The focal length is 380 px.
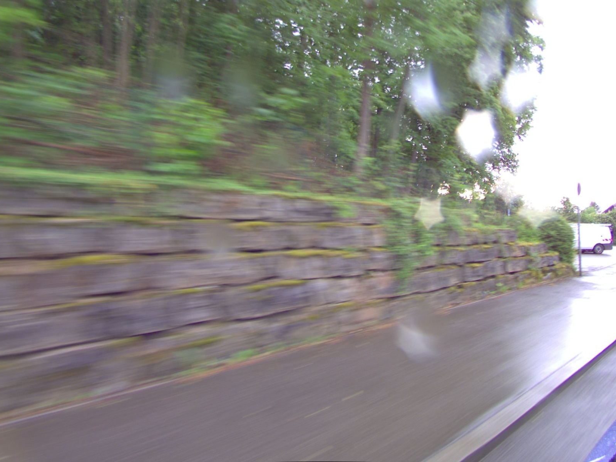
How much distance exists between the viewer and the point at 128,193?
380cm

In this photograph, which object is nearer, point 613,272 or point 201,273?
point 201,273

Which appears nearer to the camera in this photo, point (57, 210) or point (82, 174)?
point (57, 210)

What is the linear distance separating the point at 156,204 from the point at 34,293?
1274 mm

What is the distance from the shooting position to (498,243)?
867 centimetres

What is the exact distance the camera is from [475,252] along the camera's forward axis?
787 centimetres

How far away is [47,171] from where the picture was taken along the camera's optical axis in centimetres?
384

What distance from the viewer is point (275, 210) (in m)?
4.88

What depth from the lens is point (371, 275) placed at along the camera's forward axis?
5.79 m

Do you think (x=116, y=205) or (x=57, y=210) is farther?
(x=116, y=205)

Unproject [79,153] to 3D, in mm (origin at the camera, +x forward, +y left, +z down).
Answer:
(4417, 2570, -837)

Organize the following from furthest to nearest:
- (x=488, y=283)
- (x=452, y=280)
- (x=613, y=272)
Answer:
(x=613, y=272)
(x=488, y=283)
(x=452, y=280)

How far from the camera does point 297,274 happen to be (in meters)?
4.87

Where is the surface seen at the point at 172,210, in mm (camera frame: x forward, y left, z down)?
(4069, 1416, -211)

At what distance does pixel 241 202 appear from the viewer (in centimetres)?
463

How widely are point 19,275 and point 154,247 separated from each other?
3.55ft

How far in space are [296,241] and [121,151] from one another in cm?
224

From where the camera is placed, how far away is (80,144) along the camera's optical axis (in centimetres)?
463

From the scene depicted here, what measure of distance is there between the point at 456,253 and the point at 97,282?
20.2ft

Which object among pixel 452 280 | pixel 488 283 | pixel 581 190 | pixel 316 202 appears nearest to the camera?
pixel 316 202

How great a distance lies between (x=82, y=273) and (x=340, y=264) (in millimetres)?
3062

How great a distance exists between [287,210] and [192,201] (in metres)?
1.24

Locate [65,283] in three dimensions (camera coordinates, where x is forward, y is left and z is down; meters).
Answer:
(3.36, 2.06, 0.43)
